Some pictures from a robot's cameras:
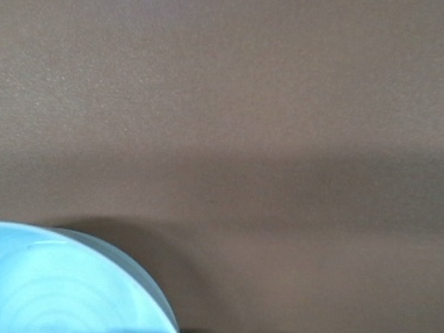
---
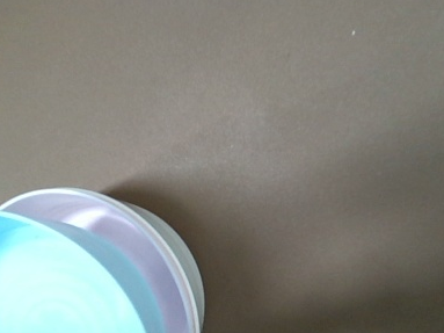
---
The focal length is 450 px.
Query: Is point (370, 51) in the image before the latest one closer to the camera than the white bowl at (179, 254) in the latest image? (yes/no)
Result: yes
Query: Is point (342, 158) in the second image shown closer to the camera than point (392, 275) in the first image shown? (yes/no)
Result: no
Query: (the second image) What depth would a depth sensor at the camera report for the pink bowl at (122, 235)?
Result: 21.5 cm
